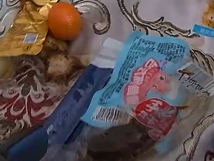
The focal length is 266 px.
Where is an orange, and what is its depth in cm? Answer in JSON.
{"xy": [64, 20], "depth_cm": 24.4}
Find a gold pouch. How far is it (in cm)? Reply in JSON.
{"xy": [26, 29], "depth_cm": 25.4}
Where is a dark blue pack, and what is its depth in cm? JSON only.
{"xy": [74, 99], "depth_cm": 20.1}
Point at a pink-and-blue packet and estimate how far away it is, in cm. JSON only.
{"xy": [146, 88], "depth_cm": 19.0}
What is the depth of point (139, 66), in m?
0.208
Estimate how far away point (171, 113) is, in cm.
17.2
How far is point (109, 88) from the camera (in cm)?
20.2
